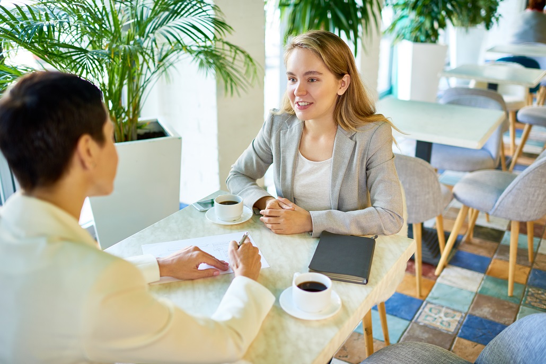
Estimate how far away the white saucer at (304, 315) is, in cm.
115.2
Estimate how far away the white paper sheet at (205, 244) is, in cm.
144.9
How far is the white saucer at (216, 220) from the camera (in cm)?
162.5
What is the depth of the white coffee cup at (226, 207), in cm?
158.9
